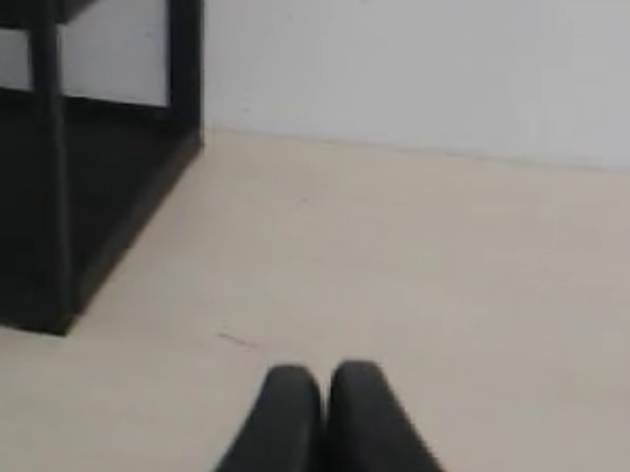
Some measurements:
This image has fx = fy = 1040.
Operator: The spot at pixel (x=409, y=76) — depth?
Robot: 68.3 centimeters
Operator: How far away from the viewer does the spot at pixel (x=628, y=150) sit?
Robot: 68.3 centimeters
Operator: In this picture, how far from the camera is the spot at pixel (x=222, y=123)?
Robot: 72.8 centimeters
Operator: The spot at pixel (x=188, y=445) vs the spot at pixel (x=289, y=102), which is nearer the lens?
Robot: the spot at pixel (x=188, y=445)
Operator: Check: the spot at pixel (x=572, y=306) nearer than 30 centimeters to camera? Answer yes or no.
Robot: no
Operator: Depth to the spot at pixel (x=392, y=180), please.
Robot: 67.4 centimeters
